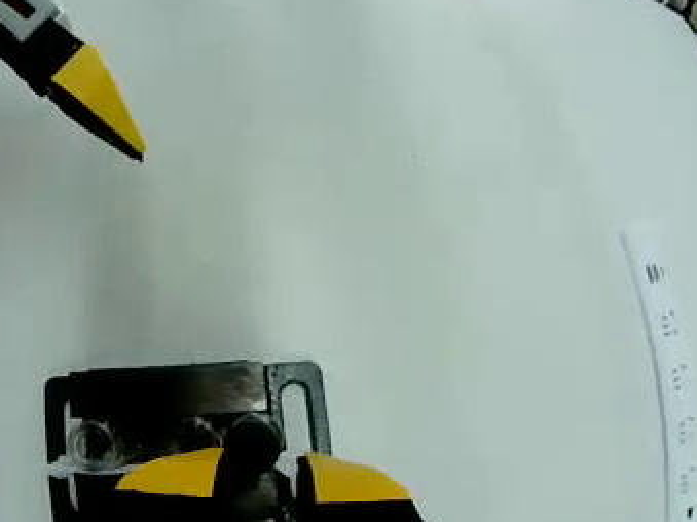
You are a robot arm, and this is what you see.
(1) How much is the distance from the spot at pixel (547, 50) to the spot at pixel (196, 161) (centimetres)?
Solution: 35.4 centimetres
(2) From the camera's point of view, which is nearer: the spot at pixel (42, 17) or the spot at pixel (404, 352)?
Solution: The spot at pixel (42, 17)
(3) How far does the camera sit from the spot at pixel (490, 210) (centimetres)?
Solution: 27.1 centimetres
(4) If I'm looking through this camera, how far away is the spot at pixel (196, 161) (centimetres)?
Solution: 23.7 centimetres
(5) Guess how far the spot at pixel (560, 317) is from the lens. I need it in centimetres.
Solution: 25.5 centimetres
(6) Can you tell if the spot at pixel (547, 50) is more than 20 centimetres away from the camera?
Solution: Yes
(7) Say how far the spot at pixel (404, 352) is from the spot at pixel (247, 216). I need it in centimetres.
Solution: 11.1 centimetres
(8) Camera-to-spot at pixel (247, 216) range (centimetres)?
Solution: 23.2 centimetres
